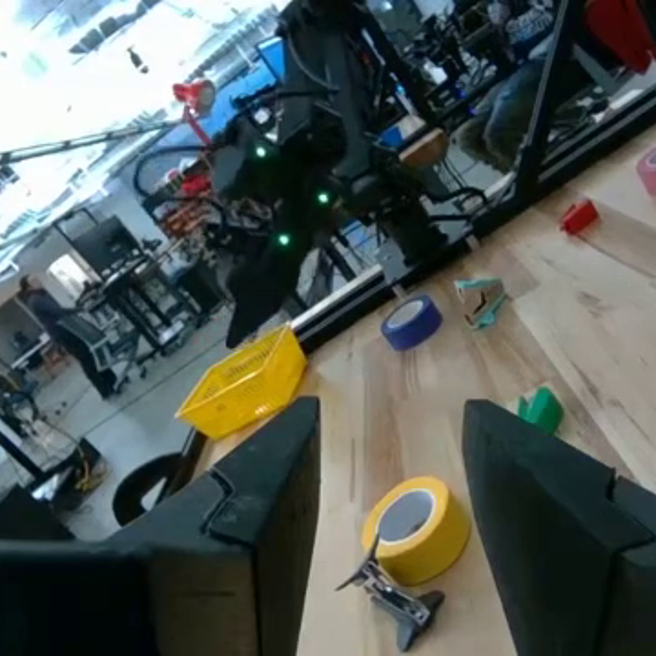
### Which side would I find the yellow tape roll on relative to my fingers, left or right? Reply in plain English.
Compared with the jaws, the yellow tape roll is off to the right.

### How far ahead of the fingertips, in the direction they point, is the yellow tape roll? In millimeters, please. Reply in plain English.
Along where the gripper points, the separation between its tips and the yellow tape roll is 195 mm.

